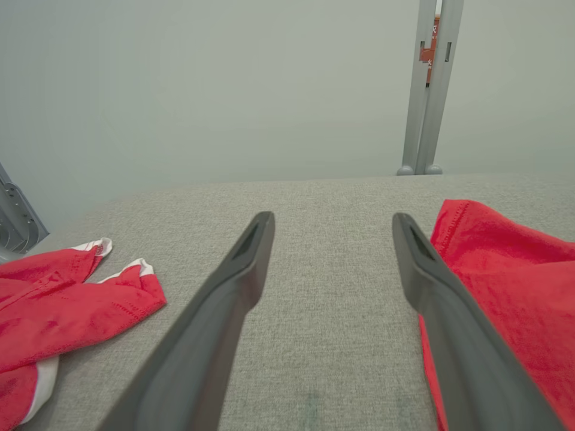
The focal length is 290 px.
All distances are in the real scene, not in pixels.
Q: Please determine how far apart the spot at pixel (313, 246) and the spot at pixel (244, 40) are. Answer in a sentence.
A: The distance is about 0.470 m.
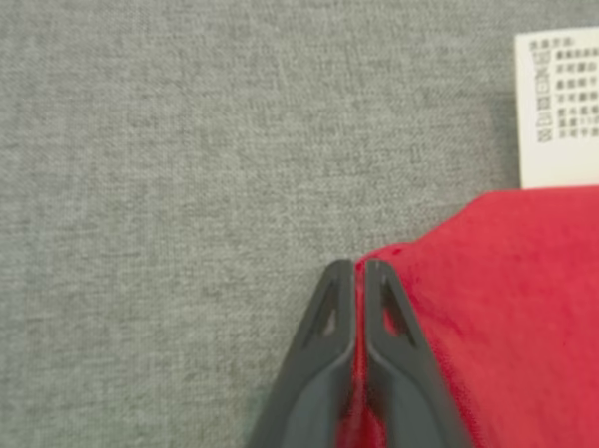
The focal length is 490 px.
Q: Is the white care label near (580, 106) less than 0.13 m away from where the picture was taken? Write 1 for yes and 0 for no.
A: 1
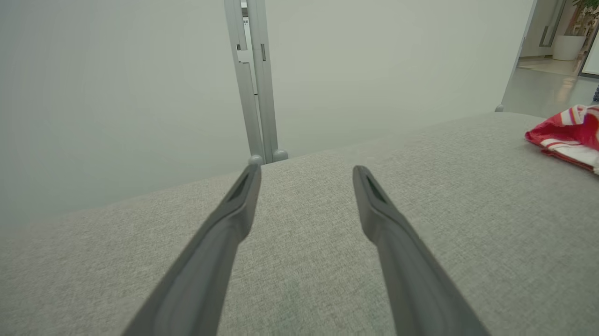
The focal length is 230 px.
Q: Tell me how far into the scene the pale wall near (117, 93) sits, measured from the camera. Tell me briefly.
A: Around 0.431 m.
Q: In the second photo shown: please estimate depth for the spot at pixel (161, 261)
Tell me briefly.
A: Roughly 0.098 m.
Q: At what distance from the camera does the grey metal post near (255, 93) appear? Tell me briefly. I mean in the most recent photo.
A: Close to 0.534 m.
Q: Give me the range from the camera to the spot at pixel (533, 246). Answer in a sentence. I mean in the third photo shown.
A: That's 0.155 m.
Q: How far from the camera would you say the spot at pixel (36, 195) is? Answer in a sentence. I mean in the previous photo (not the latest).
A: It's about 0.103 m away.
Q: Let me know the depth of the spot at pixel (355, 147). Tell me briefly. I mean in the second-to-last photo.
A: 0.109 m from the camera.
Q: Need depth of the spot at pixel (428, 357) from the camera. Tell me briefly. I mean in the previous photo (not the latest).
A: 0.076 m or so.
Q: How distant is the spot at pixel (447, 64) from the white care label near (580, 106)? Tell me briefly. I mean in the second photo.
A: Approximately 0.034 m.
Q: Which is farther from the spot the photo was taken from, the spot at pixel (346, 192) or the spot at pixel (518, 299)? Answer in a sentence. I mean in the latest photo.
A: The farther one is the spot at pixel (346, 192).
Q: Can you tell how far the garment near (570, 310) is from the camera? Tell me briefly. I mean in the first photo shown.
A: Depth: 0.139 m.
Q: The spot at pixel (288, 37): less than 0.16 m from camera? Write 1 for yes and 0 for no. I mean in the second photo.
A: 1
